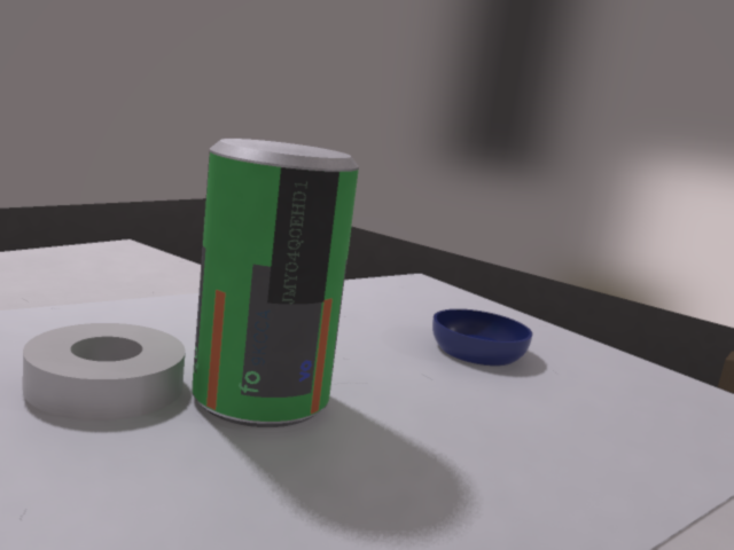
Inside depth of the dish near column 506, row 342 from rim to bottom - 1.6 centimeters
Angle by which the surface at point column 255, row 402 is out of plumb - 0°
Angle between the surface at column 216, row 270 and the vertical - 0°
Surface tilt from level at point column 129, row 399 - 90°
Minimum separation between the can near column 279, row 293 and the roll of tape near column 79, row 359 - 0.5 centimeters
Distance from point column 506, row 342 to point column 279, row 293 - 17.6 centimeters
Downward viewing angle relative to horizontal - 14°
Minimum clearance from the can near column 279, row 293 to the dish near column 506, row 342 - 10.1 centimeters
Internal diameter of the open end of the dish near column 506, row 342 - 6.0 centimeters
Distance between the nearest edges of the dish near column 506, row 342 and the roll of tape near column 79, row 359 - 16.1 centimeters
